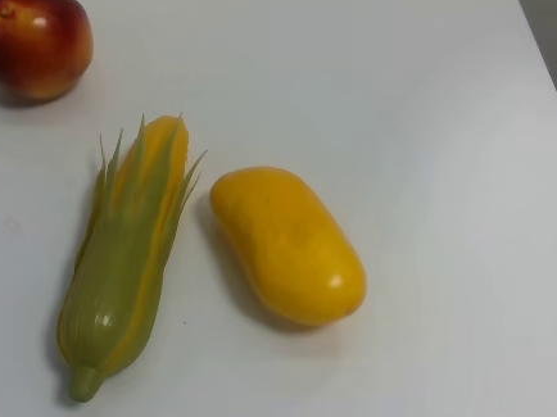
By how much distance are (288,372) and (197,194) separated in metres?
0.143

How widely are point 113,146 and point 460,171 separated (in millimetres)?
243

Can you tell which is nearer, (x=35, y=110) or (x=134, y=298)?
(x=134, y=298)

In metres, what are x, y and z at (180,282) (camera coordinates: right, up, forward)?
(-0.059, -0.045, 0.469)

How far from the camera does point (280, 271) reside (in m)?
0.424

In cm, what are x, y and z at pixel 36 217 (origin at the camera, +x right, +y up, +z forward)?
(-15.2, -0.6, 49.2)

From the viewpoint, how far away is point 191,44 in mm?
621

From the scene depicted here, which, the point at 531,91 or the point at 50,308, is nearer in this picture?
the point at 50,308

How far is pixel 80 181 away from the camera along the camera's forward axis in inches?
20.29

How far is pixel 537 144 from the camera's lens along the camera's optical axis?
57.8cm

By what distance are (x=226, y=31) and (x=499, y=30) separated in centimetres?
23.2

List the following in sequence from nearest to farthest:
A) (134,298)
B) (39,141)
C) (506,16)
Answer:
(134,298), (39,141), (506,16)

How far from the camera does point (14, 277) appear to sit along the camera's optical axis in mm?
461

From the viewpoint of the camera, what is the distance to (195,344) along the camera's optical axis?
442 millimetres

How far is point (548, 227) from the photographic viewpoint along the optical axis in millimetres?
525

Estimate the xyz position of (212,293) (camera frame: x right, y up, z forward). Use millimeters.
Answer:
(-40, -51, 466)

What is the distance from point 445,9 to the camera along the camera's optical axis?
682 mm

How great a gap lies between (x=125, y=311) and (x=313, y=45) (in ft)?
1.027

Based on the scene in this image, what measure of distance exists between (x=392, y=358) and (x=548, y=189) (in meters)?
0.187

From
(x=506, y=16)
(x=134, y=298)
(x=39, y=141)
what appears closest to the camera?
(x=134, y=298)

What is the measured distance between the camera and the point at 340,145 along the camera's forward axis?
0.560 meters

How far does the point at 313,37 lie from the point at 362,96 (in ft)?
0.254
